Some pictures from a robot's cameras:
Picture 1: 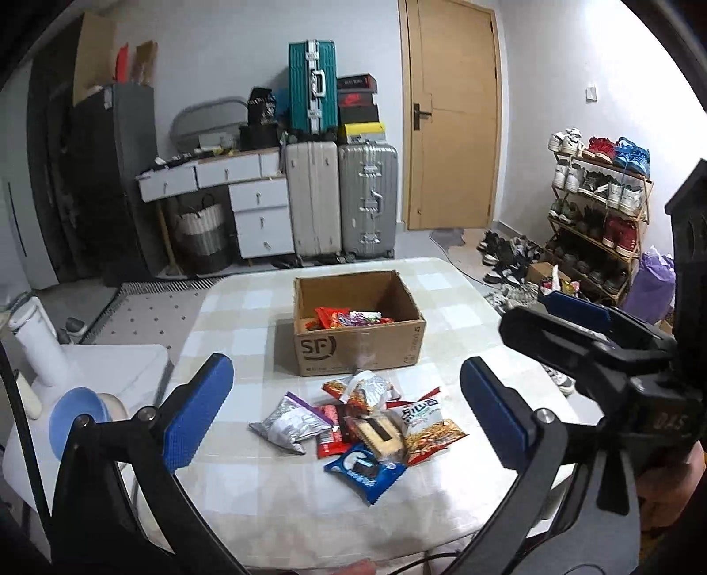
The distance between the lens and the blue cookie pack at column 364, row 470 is 0.294 m.
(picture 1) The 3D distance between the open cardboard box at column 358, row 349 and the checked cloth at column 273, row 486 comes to 0.262 m.
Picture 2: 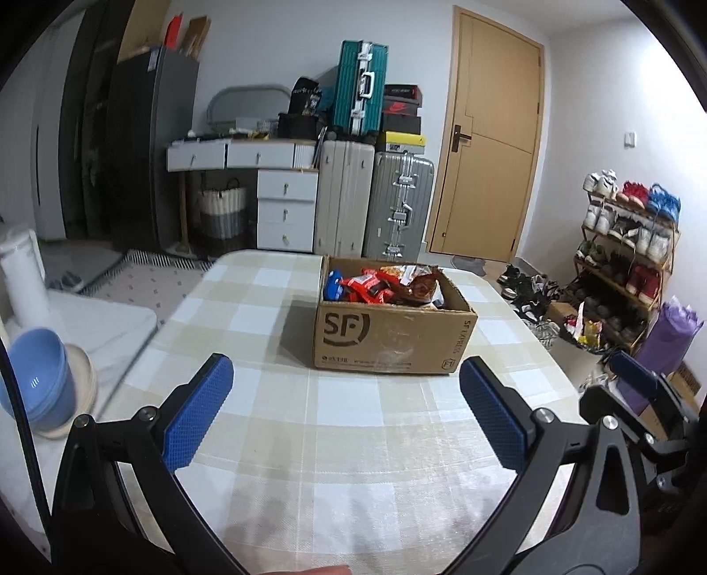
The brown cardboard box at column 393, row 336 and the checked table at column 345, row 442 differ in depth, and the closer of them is the checked table.
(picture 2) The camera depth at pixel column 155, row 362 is 0.287 m.
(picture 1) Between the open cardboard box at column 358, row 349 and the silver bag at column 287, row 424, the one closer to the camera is the silver bag.
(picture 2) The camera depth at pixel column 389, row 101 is 1.455 m.
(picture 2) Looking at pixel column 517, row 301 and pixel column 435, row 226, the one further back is pixel column 435, row 226.
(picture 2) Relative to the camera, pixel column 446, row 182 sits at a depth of 2.106 m.
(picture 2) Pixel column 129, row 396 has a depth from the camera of 0.224 m.
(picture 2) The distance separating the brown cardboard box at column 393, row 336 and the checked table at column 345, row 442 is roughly 0.132 m.
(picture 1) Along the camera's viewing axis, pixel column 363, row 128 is 1.578 m out.
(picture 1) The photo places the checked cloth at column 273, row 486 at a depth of 0.283 m.
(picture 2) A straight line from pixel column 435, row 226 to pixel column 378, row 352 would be 2.182 m long.
